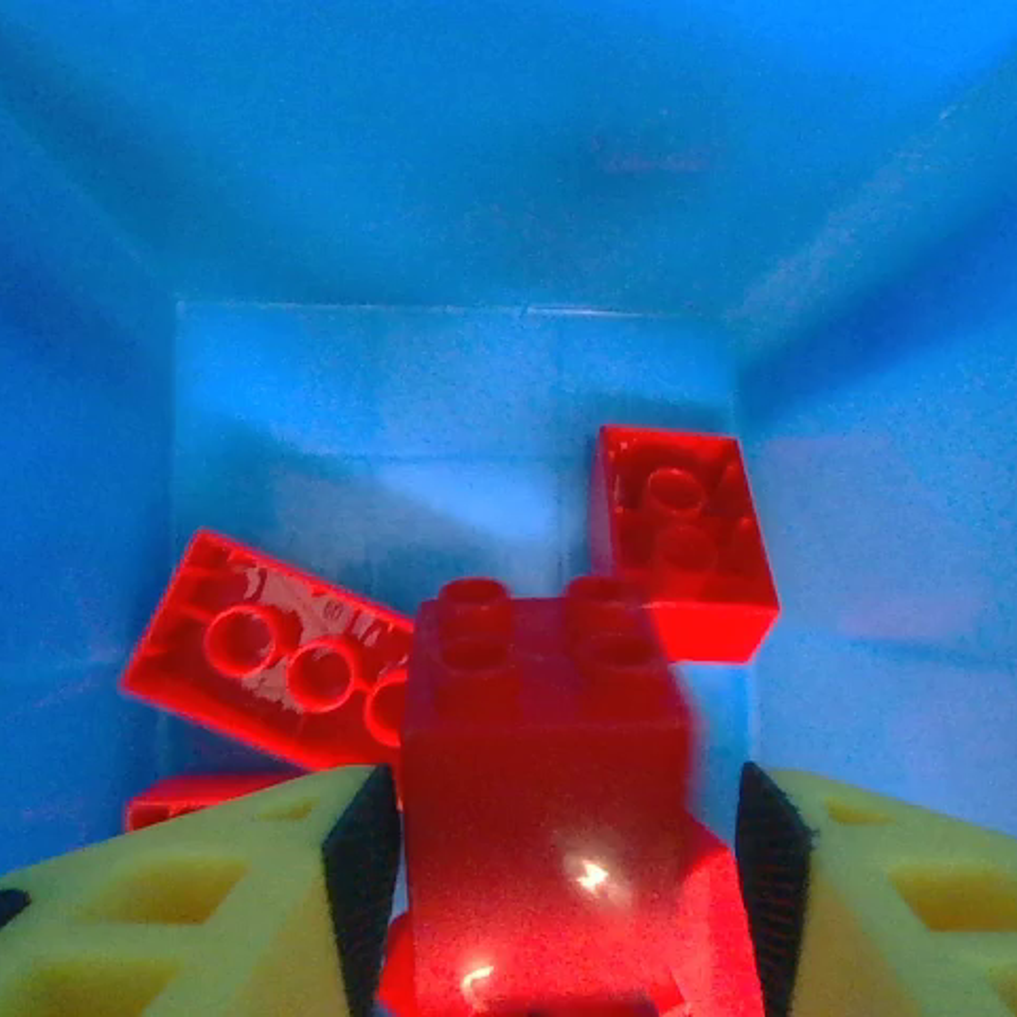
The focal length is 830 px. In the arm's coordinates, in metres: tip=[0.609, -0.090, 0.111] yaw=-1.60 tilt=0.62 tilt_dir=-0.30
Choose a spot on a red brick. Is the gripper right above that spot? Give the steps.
Red brick: pixel (549, 784)
Spot straight below the gripper: (568, 810)
Offset right in the picture: about -0.002 m
Offset up in the picture: about 0.004 m
Picture right, in the arm's axes = (cos(yaw), sin(yaw)) = (cos(-1.60), sin(-1.60)) = (-0.029, -1.000)
Picture up, in the arm's axes = (-sin(yaw), cos(yaw)) = (1.000, -0.029)
Move = offset right * picture right + offset up * picture up = -0.002 * (-0.029, -1.000) + 0.004 * (1.000, -0.029) = (0.004, 0.002) m
Goal = tip + move = (0.609, -0.090) + (0.004, 0.002) = (0.613, -0.088) m
Length of the move = sqrt(0.004^2 + 0.002^2) = 0.004 m
Lined up (within 0.02 m)? 0.004 < 0.02, so yes
